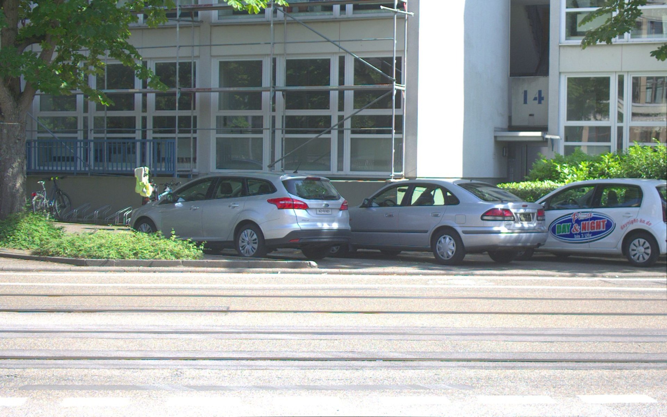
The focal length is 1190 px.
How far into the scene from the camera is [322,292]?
49.4ft

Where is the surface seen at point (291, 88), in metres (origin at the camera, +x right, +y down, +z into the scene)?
(-0.92, -2.71, 28.09)

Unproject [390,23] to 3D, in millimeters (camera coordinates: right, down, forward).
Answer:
(1402, -4203, 27868)

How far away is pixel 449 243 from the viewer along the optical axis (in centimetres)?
1967

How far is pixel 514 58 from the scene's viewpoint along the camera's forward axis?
3436 cm

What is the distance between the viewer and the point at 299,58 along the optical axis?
28972 millimetres

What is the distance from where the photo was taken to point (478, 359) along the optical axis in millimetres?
9743

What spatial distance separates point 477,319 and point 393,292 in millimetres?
2716

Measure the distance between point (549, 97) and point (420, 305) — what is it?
22.0 meters

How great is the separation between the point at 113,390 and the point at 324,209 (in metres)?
11.1

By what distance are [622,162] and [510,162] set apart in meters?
4.61

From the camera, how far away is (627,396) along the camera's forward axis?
8.48 metres

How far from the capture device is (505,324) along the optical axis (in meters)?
12.0

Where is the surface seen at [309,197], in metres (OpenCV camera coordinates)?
(-0.35, -0.11, 19.46)

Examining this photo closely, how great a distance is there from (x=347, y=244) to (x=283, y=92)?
9.17 metres

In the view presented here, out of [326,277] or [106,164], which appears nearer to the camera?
[326,277]

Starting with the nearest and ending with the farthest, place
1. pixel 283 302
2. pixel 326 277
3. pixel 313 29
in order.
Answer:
1. pixel 283 302
2. pixel 326 277
3. pixel 313 29

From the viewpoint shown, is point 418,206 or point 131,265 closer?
point 131,265

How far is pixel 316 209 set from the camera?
19.3m

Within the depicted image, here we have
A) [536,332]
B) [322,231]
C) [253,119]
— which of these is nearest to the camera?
[536,332]

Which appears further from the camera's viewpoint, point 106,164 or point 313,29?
point 106,164

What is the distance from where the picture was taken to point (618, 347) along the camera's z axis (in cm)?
1048

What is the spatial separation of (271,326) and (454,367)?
2609mm
